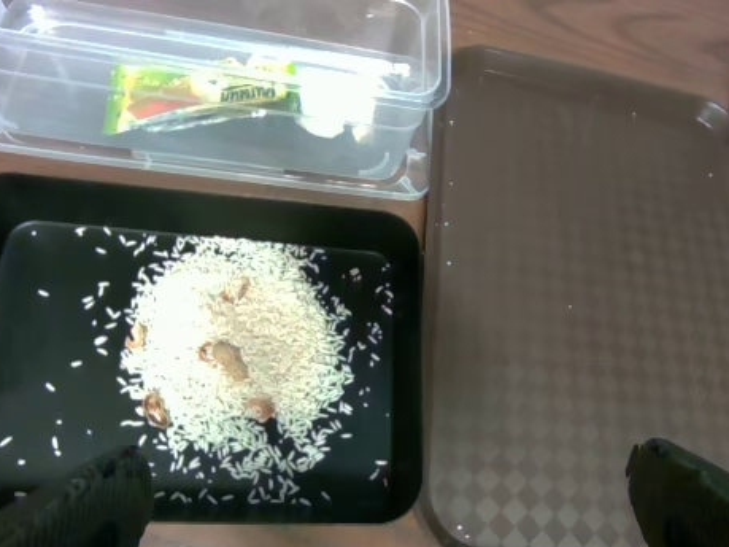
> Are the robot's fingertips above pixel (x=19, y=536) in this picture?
Yes.
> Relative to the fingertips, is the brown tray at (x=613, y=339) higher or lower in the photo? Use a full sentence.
The brown tray at (x=613, y=339) is higher in the photo.
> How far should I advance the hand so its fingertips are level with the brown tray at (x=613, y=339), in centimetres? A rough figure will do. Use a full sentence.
Counting only the direction the gripper points, the brown tray at (x=613, y=339) is ahead of the jaw tips by 25 cm.
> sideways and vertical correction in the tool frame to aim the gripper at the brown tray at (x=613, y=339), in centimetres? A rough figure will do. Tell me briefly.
It's 17 cm right and 13 cm down.
